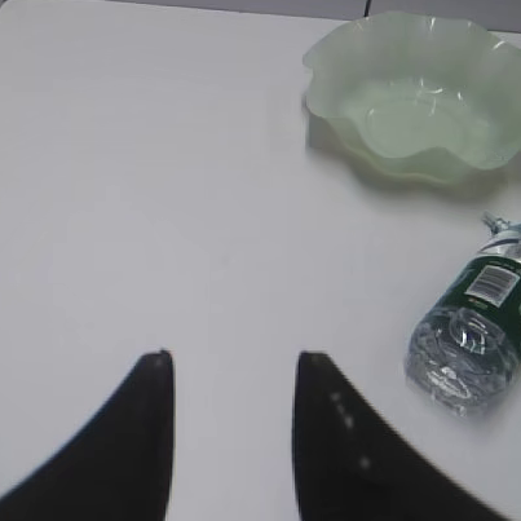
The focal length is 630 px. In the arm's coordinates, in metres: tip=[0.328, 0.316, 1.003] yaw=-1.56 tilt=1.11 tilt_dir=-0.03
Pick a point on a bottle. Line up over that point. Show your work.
Bottle: pixel (489, 309)
Spot straight below the gripper: below the picture
Error right in the picture ≈ 0.167 m
Error up in the picture ≈ 0.160 m
Picture right, in the arm's axes = (cos(yaw), sin(yaw)) = (cos(-1.56), sin(-1.56)) = (0.011, -1.000)
Picture up, in the arm's axes = (-sin(yaw), cos(yaw)) = (1.000, 0.011)
Move = error right × picture right + error up × picture up = 0.167 × (0.011, -1.000) + 0.160 × (1.000, 0.011) = (0.162, -0.165) m
Goal = tip + move = (0.328, 0.316) + (0.162, -0.165) = (0.490, 0.151) m
Length of the move = √(0.162² + (-0.165)²) = 0.231 m
Lined up before moving (within 0.02 m)? 0.231 ≥ 0.02, so no
